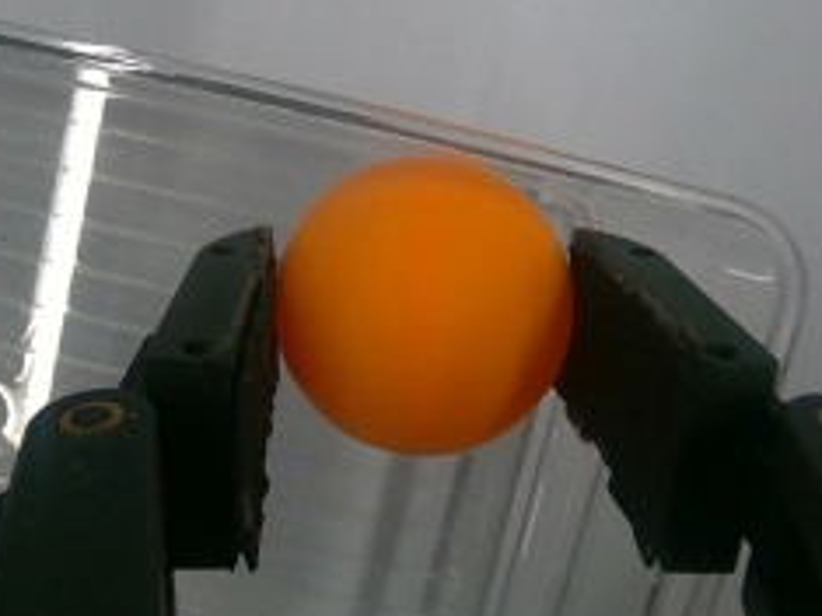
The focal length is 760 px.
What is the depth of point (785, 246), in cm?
17.3
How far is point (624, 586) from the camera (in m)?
0.186
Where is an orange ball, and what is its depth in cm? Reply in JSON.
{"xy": [424, 288], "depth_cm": 8.1}
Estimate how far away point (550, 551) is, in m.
0.185
